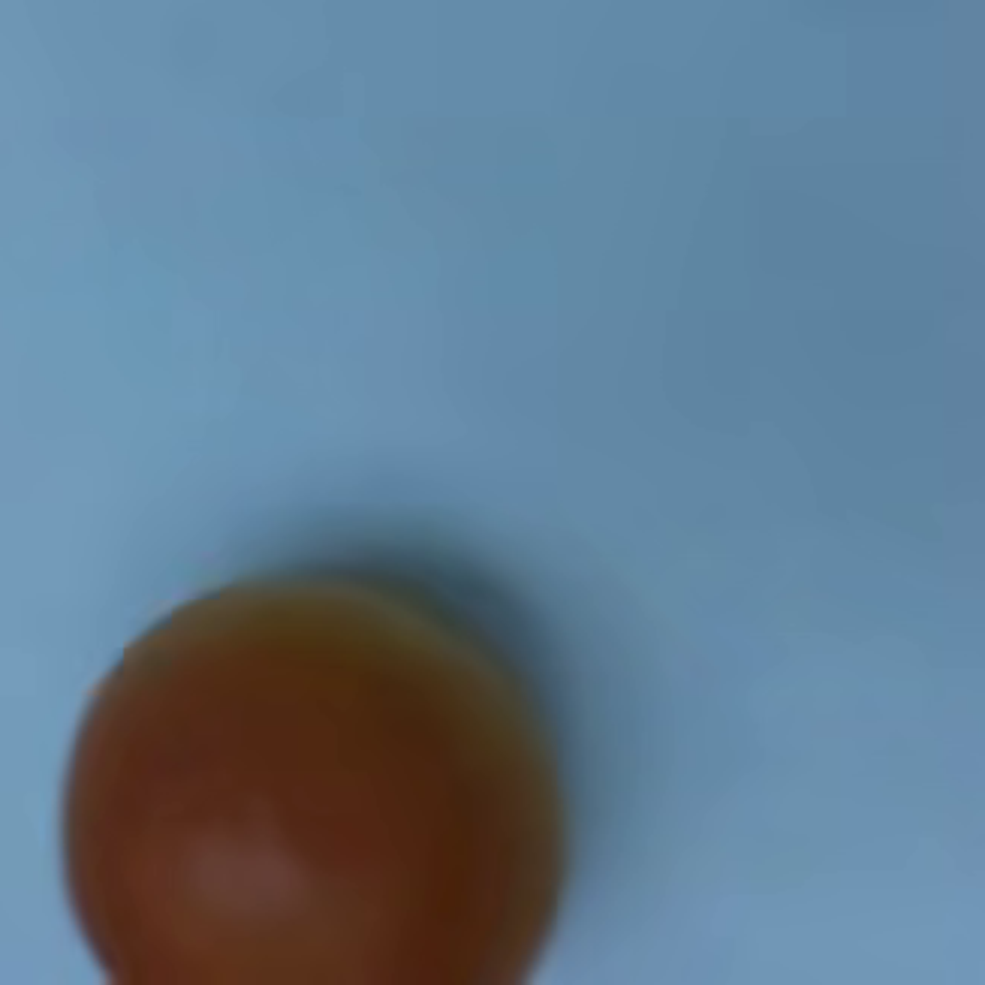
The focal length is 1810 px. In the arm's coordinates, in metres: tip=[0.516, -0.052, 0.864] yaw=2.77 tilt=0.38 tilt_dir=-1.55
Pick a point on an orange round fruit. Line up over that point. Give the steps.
Orange round fruit: pixel (308, 712)
Spot straight below the gripper: (544, 446)
Error right in the picture ≈ -0.025 m
Error up in the picture ≈ -0.024 m
Picture right, in the arm's axes = (cos(yaw), sin(yaw)) = (cos(2.77), sin(2.77)) = (-0.932, 0.363)
Picture up, in the arm's axes = (-sin(yaw), cos(yaw)) = (-0.363, -0.932)
Move = error right * picture right + error up * picture up = -0.025 * (-0.932, 0.363) + (-0.024) * (-0.363, -0.932) = (0.032, 0.013) m
New position = tip + move = (0.516, -0.052) + (0.032, 0.013) = (0.548, -0.039) m
Length of the move = sqrt(0.032^2 + 0.013^2) = 0.035 m
Lined up before the move (within 0.02 m)? 0.035 >= 0.02, so no
